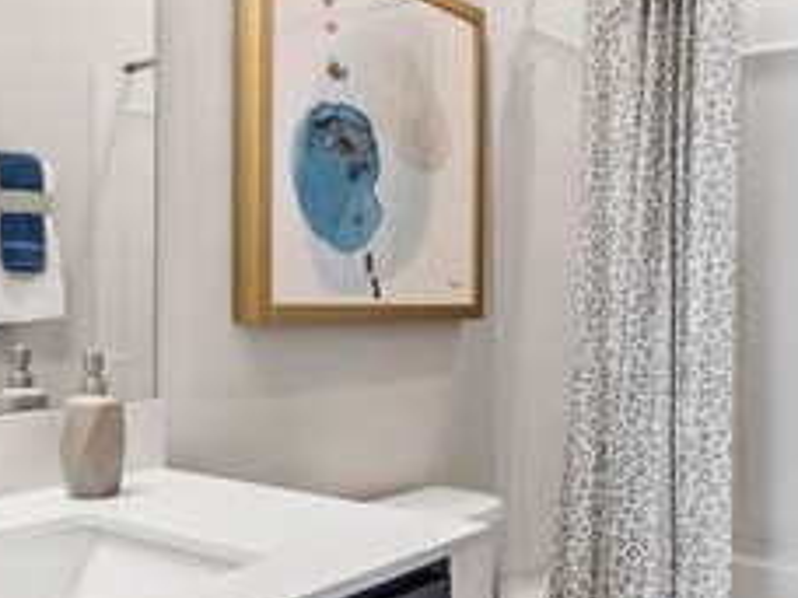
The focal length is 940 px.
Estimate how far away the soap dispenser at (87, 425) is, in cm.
116.8
